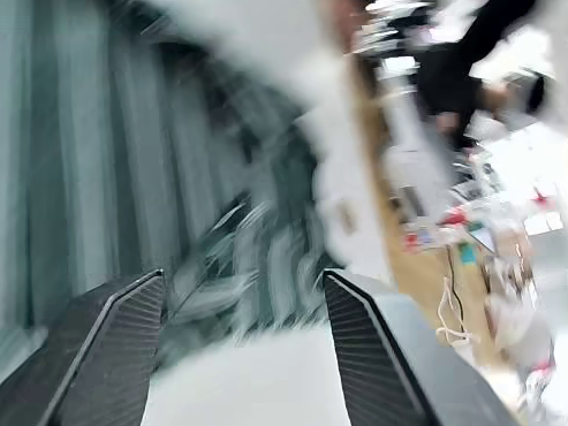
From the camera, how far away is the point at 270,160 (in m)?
0.305

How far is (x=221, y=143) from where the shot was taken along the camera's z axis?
0.828 ft

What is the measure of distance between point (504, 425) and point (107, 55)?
21.8cm

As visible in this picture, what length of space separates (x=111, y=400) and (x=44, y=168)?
0.114 metres

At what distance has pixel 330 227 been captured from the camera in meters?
0.374

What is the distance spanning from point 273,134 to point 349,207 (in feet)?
0.524

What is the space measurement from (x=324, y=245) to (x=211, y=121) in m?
0.163

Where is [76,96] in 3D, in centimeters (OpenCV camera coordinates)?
(-9.7, -5.4, 16.3)

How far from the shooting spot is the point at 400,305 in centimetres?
7.0

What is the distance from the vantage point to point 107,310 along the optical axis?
0.206 ft

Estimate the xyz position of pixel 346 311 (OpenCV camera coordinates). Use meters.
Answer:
(0.014, 0.022, 0.079)

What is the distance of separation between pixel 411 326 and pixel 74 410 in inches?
2.33

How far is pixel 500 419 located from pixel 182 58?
0.837ft

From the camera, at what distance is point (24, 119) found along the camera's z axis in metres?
0.137

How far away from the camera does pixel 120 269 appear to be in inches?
5.83

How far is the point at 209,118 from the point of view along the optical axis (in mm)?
248

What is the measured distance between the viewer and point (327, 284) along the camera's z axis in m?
0.093

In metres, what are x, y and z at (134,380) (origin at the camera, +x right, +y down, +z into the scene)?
(-0.033, 0.037, 0.072)
